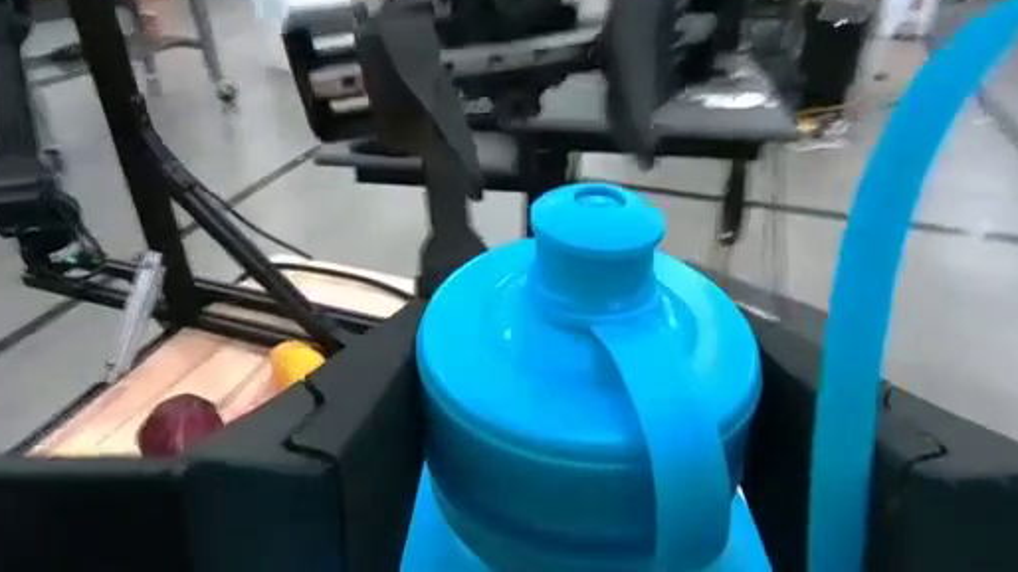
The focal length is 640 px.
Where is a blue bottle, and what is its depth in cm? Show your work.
Location: (593, 373)
Edge pixels: (422, 378), (759, 378)
Apparent size = 759 − 422 = 337 px
True size ≈ 4.3 cm
Depth = focal length × true size / apparent size = 640 × 4.3 / 337 = 8.2 cm
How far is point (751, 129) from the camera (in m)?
0.986
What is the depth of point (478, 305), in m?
0.090
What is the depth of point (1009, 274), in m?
2.380
